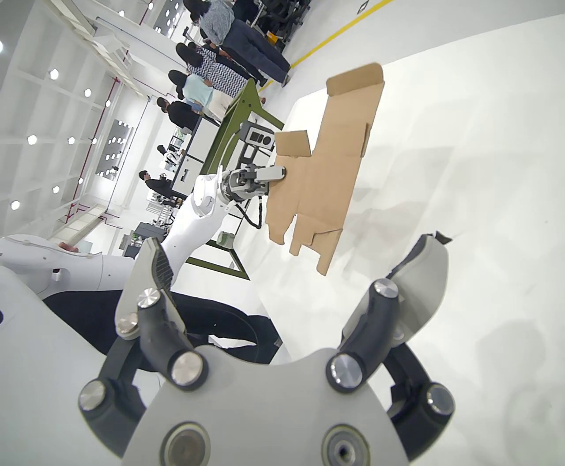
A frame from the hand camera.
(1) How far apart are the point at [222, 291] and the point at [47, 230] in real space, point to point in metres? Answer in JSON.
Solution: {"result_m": 5.1}
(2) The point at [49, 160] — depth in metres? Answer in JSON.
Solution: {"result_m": 4.3}
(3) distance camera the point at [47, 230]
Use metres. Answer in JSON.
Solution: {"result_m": 4.5}
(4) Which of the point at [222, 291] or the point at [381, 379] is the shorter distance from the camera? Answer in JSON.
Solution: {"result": "point at [381, 379]"}
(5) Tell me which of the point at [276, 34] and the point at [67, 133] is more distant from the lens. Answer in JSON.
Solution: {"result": "point at [67, 133]"}
